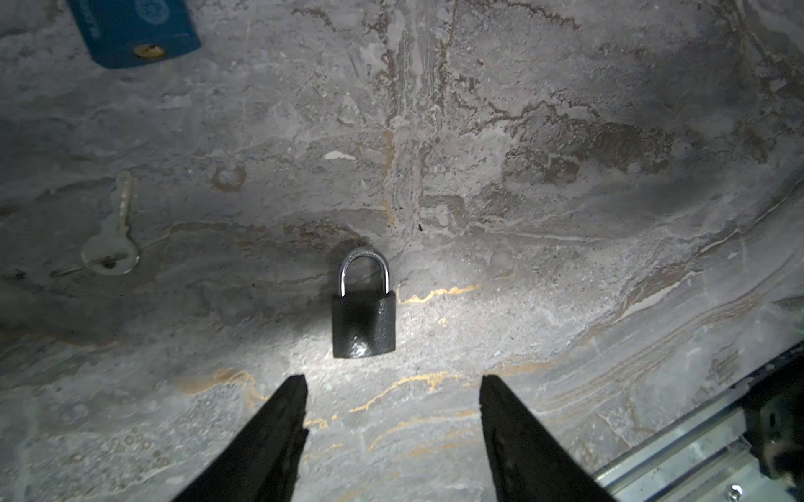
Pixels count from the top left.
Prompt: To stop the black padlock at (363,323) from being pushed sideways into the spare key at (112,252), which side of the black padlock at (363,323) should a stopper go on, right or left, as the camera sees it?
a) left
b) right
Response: a)

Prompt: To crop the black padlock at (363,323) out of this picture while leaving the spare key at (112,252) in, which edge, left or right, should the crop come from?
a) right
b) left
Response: a)

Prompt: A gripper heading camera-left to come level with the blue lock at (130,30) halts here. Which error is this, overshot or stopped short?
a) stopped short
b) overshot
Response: a)

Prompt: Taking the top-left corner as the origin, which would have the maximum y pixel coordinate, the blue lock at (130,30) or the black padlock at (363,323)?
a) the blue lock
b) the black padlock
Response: b)

